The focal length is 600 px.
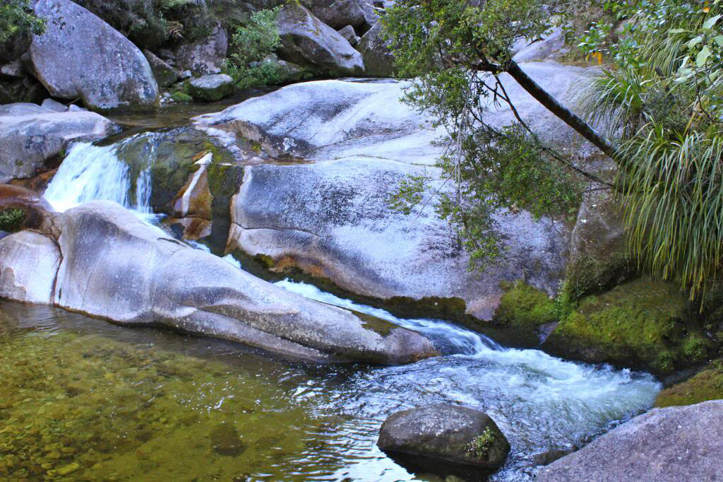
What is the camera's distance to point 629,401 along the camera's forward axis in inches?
215

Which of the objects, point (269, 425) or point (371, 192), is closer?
point (269, 425)

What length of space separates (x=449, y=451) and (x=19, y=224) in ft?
22.3

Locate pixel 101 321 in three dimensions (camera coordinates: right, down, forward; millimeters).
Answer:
(-3053, 949, 7086)

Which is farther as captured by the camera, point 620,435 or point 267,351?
point 267,351

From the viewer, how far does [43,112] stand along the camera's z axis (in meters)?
12.5

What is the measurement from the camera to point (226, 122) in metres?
10.8

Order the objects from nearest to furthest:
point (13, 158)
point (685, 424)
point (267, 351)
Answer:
1. point (685, 424)
2. point (267, 351)
3. point (13, 158)

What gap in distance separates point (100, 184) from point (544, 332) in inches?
282

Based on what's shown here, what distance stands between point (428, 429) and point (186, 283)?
11.6ft

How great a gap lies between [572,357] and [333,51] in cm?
1373

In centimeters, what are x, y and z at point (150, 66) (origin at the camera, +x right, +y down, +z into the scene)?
(-547, -452, 1568)

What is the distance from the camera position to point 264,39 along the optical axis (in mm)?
17812

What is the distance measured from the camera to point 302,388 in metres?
5.61

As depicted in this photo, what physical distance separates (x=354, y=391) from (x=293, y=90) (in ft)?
22.8

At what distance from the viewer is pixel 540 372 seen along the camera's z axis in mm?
5988

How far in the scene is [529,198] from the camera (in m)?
5.56

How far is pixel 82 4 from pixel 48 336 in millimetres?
12319

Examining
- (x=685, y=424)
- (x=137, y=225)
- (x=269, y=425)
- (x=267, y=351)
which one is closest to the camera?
(x=685, y=424)

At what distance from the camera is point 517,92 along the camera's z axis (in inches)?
356

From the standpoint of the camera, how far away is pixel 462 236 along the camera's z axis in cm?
634

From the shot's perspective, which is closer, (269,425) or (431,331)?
(269,425)

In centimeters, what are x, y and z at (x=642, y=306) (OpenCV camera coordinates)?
(288, 67, 619)
